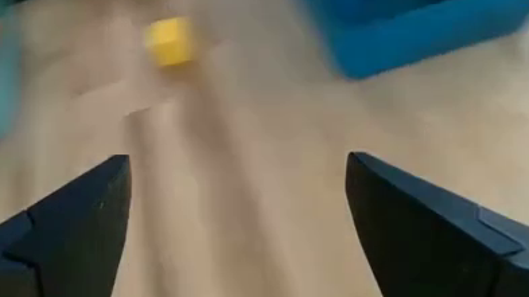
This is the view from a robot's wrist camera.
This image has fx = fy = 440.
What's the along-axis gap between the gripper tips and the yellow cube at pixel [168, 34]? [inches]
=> 11.4 inches from the fingertips.
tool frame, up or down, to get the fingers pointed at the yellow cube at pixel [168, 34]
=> Go down.
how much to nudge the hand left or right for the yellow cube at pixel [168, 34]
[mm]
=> Roughly 41 millimetres to the left.
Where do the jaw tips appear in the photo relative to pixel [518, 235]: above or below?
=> The jaw tips appear above pixel [518, 235] in the photo.
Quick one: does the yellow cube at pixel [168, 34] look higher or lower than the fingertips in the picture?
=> The yellow cube at pixel [168, 34] is higher in the picture.
